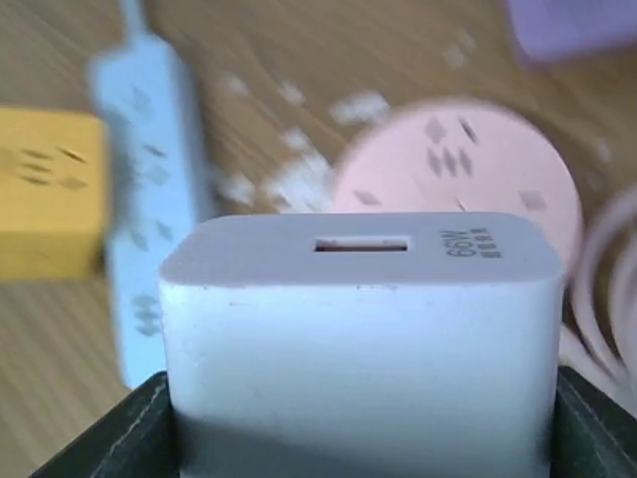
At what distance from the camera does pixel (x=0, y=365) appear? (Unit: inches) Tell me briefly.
Pixel (x=0, y=365) appears at a camera distance of 12.6 inches.
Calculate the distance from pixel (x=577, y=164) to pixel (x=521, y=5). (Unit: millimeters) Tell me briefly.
The distance separating pixel (x=577, y=164) and pixel (x=521, y=5) is roughly 73 millimeters.
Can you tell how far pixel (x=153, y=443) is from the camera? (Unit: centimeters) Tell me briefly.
Along the camera's viewing axis, pixel (x=153, y=443) is 7.8 centimeters out.
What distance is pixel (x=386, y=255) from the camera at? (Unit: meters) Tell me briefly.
Measured from the camera, pixel (x=386, y=255) is 0.080 meters away.
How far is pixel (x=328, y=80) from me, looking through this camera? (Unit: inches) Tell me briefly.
Pixel (x=328, y=80) lies at roughly 12.4 inches from the camera.
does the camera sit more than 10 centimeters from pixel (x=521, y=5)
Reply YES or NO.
YES
